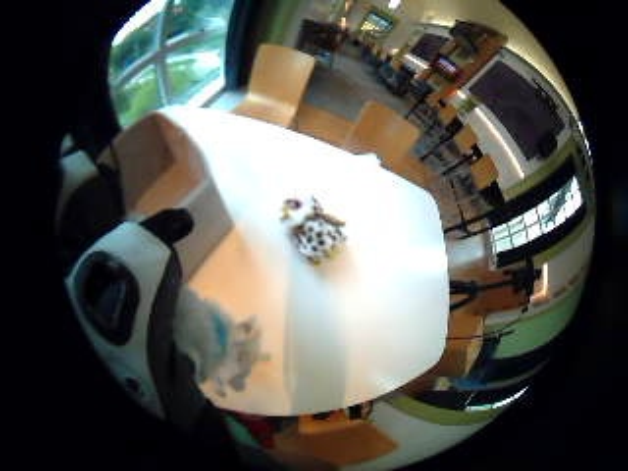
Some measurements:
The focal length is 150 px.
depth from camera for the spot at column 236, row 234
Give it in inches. That's 10.7 inches.
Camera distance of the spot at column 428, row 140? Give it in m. The spot at column 428, row 140 sits about 2.430 metres away.
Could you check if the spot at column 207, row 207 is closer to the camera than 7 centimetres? No
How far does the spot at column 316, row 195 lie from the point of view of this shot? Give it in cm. Approximately 36.5 centimetres.
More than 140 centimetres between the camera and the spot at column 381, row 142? No
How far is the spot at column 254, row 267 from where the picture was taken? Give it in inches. Its depth is about 10.5 inches.
